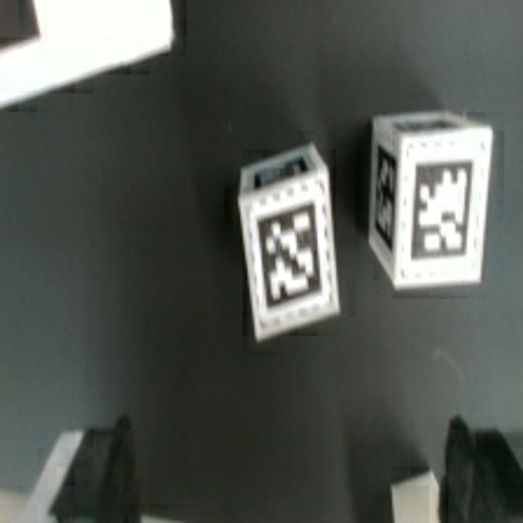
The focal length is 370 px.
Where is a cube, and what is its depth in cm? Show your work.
Position in the image: (283, 199)
Opposite edges: (246, 247), (332, 236)
Span in the image = √((332 - 246)² + (247 - 236)²) = 87 px
Physical span ≈ 3.0 cm
Depth = focal length × physical span / span in the image = 370 × 3.0 / 87 = 12.8 cm
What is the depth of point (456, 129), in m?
0.123
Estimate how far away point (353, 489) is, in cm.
18.0
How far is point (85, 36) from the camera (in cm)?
14.1
